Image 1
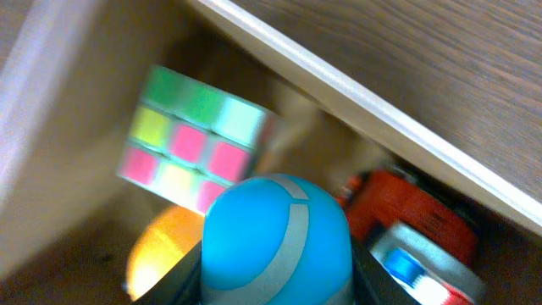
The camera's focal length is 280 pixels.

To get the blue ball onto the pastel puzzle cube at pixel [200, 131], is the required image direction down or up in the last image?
Up
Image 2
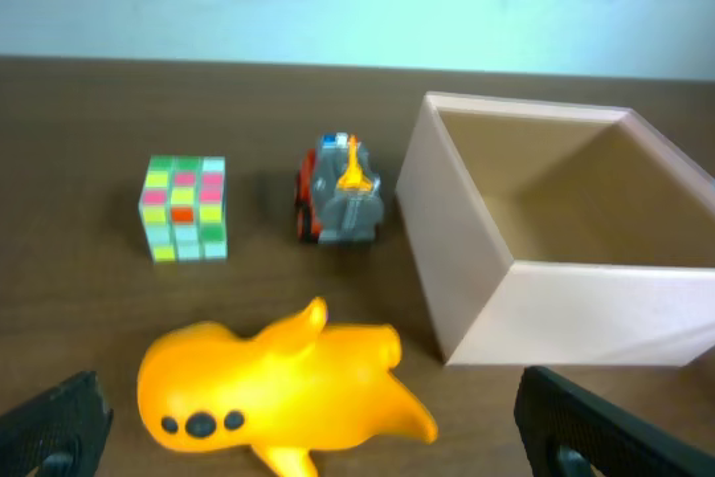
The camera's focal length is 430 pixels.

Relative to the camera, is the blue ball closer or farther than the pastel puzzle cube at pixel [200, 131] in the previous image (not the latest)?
Closer
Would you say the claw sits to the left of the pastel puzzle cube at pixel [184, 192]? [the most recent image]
No
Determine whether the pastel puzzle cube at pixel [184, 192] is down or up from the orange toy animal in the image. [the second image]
Up
